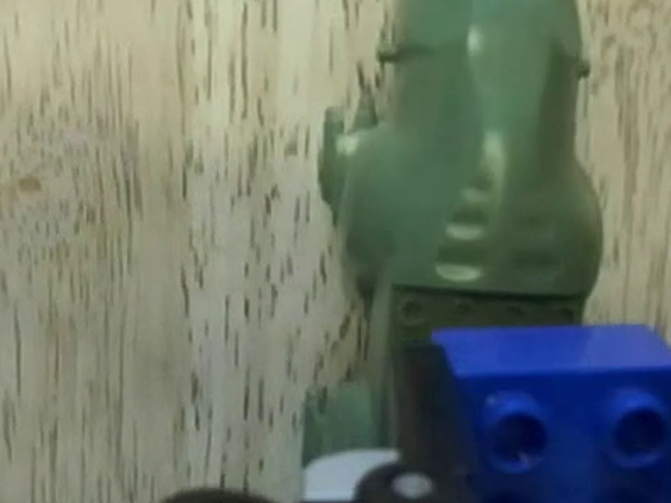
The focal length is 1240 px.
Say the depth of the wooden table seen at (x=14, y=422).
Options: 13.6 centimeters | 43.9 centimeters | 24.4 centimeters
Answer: 24.4 centimeters
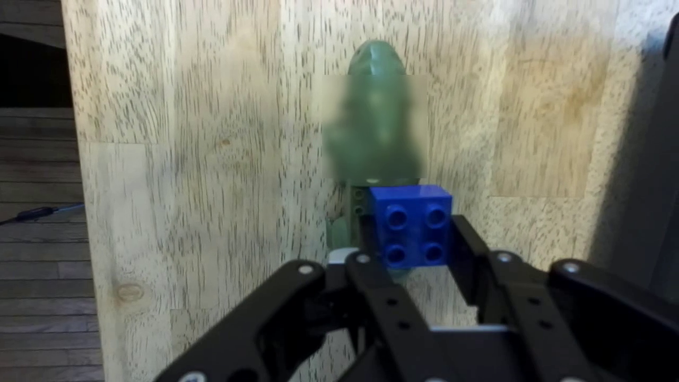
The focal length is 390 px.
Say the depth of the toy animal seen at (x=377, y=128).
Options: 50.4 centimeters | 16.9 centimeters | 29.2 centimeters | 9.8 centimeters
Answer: 16.9 centimeters
